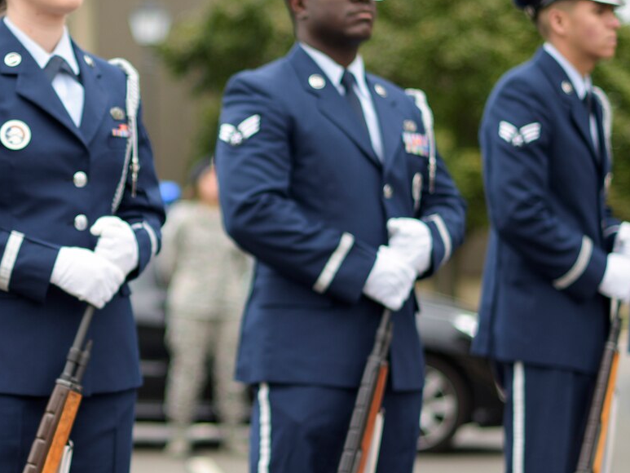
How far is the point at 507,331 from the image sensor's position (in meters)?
5.76

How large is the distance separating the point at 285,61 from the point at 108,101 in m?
0.89

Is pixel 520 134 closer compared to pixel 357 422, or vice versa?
pixel 357 422

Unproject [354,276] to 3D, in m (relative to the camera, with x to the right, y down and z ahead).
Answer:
(0.11, 0.11, 4.76)

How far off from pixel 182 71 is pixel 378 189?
1222 inches

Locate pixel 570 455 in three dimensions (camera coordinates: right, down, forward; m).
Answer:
(0.85, 0.74, 5.71)

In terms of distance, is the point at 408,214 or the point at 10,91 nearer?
the point at 10,91

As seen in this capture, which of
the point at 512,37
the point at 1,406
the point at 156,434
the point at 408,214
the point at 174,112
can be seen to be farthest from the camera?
the point at 174,112

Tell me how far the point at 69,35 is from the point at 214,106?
30646 millimetres

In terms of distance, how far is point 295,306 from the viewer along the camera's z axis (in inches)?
193

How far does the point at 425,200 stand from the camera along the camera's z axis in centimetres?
523

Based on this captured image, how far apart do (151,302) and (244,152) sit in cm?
748

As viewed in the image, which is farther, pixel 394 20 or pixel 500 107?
pixel 394 20

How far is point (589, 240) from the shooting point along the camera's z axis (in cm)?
574

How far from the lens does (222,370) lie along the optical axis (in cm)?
1189

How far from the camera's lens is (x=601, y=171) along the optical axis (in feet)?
19.5

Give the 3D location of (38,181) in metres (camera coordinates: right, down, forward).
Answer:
(-0.69, -0.14, 4.13)

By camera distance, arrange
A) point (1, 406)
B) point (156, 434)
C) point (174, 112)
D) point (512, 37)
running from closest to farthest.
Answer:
1. point (1, 406)
2. point (156, 434)
3. point (512, 37)
4. point (174, 112)

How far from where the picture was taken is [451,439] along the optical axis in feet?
40.6

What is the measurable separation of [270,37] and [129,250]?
99.8 feet

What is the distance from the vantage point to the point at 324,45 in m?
5.01

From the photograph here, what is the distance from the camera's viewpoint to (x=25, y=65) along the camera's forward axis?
13.6 feet

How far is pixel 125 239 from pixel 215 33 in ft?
102
